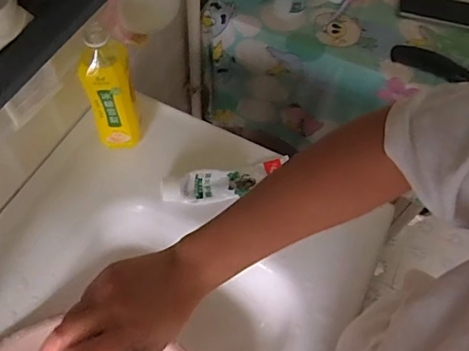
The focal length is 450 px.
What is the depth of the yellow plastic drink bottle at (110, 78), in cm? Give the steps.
Opposite edges: (95, 23), (118, 148)
True size ≈ 17.0 cm
Size in pixels = √((118 − 95)² + (148 − 23)²) = 127 px
Depth = focal length × true size ÷ size in pixels = 450 × 17.0 ÷ 127 = 60.2 cm
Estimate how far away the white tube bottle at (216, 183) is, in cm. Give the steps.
Opposite edges: (161, 187), (283, 164)
True size ≈ 17.7 cm
Size in pixels = √((283 − 161)² + (187 − 164)²) = 124 px
Depth = focal length × true size ÷ size in pixels = 450 × 17.7 ÷ 124 = 64.2 cm
